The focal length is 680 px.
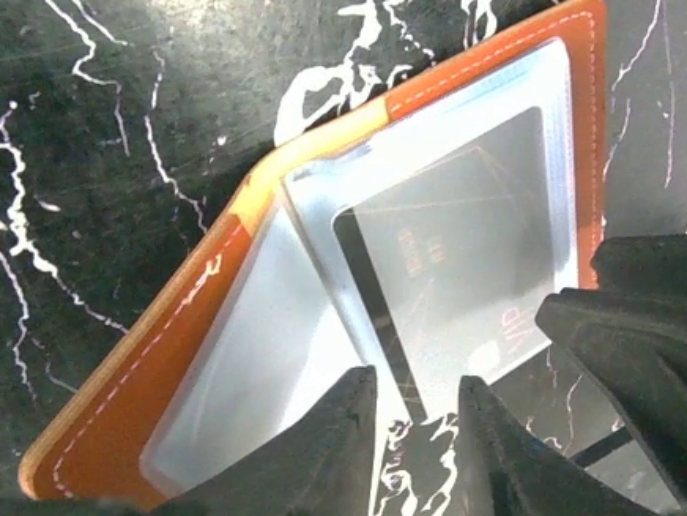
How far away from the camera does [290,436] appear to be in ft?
0.341

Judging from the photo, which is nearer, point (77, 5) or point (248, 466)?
point (248, 466)

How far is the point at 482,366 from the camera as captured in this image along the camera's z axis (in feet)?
0.648

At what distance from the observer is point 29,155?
0.406 feet

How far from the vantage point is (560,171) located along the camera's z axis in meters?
0.176

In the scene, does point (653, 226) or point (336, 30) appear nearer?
point (336, 30)

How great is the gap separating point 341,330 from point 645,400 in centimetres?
7.6

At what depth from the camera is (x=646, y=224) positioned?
0.226m

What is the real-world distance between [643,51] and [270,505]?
0.159 meters

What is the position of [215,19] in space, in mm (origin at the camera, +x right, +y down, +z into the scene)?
(-22, -41, 125)

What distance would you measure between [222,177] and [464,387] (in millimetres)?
64

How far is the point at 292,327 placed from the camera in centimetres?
16.5

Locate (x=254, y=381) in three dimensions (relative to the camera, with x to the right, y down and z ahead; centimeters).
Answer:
(-2.1, 3.0, 16.8)

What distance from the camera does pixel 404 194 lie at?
0.508ft

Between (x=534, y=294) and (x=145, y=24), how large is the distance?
12.5 centimetres

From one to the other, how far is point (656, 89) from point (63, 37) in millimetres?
153

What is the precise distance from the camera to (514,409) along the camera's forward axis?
9.94 inches

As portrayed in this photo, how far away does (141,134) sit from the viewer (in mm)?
130

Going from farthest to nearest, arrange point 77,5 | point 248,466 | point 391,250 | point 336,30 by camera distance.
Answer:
point 391,250 → point 336,30 → point 77,5 → point 248,466

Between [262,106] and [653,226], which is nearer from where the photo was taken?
[262,106]

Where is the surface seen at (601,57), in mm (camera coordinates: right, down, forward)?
(65, -51, 169)

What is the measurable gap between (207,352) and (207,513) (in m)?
0.086

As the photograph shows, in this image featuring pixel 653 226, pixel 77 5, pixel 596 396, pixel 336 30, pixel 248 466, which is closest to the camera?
pixel 248 466
